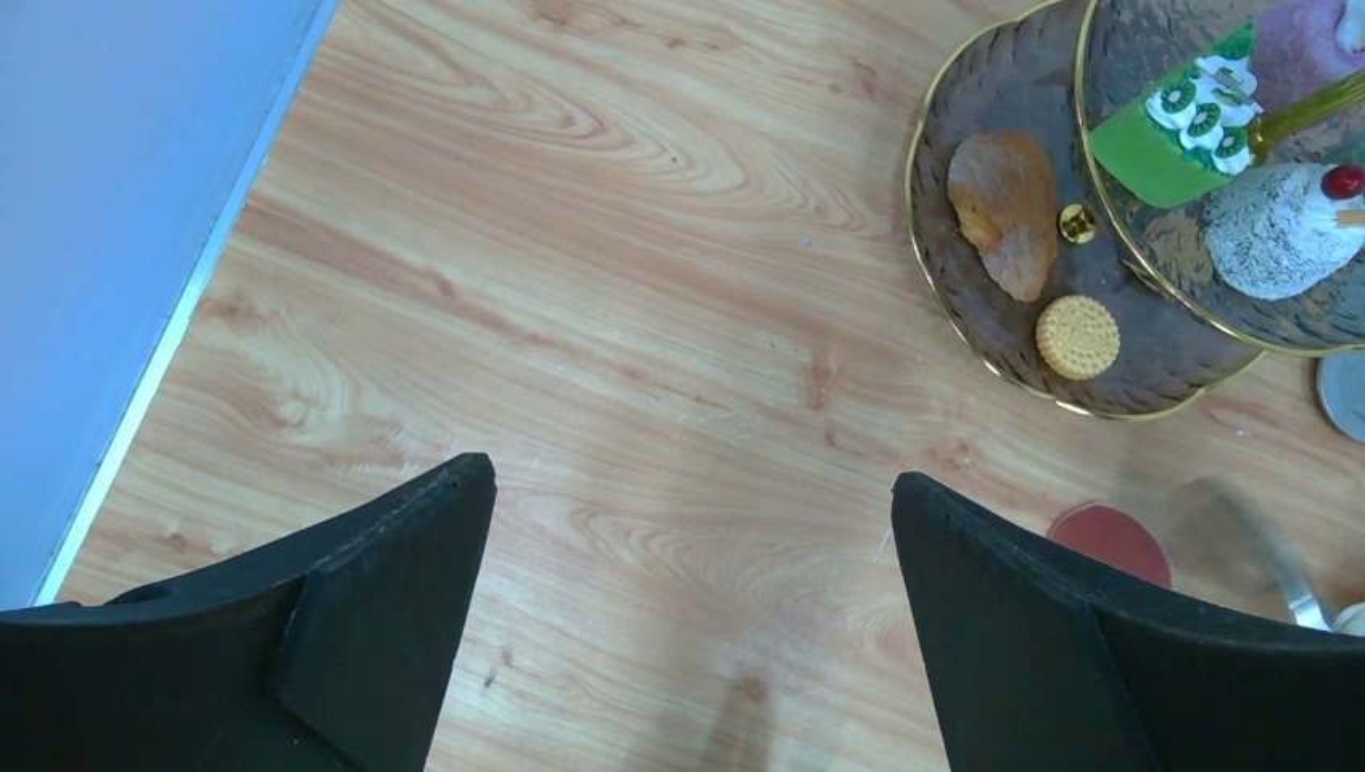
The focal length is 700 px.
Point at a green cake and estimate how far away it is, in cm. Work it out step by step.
Position in the image: (1172, 145)
Edge pixels: (1165, 78), (1234, 176)
Apparent span = sqrt((1234 - 1165)^2 + (176 - 78)^2) = 120 px
Physical span: about 4.6 cm
Depth = focal length * physical span / apparent span = 700 * 4.6 / 120 = 26.8 cm
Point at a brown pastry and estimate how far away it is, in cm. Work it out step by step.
Position in the image: (1002, 180)
Edge pixels: (982, 136), (1041, 291)
Apparent span = sqrt((1041 - 982)^2 + (291 - 136)^2) = 166 px
Physical span: about 9.3 cm
Depth = focal length * physical span / apparent span = 700 * 9.3 / 166 = 39.2 cm
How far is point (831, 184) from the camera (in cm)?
39.9
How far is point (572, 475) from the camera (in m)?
0.37
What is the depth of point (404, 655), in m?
0.11
